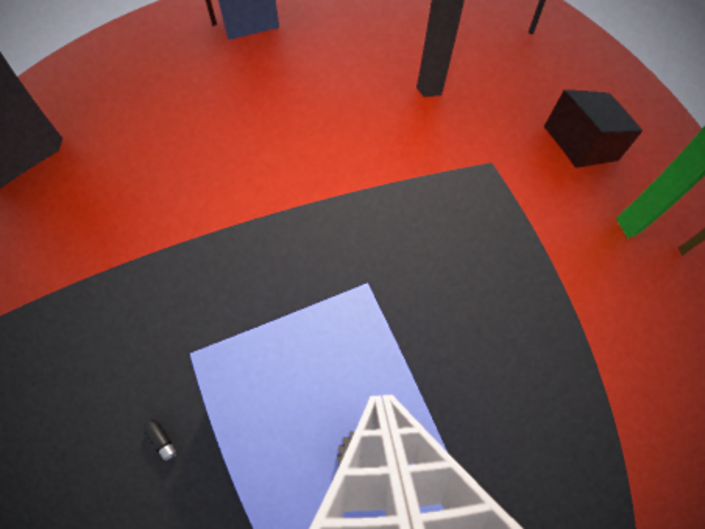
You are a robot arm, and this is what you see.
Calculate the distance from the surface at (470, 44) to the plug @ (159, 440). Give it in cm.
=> 263.5
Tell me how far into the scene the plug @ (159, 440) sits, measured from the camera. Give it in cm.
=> 25.1
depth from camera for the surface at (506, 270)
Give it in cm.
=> 36.2
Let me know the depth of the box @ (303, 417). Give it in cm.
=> 21.1
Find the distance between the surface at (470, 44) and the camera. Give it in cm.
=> 193.7
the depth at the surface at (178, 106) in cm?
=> 155.8
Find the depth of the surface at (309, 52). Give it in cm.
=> 178.2
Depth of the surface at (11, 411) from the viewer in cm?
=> 25.1
